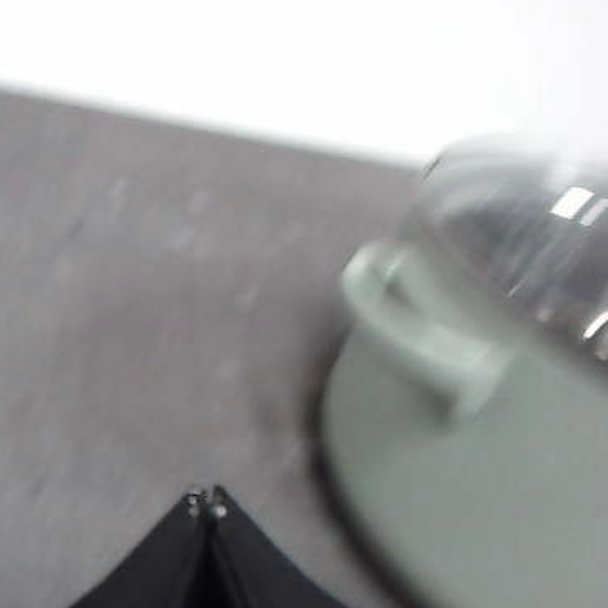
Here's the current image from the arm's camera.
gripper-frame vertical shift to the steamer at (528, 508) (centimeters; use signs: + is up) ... -6.3
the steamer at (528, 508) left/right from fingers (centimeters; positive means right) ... 10.6
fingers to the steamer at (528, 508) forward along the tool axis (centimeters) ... 10.3
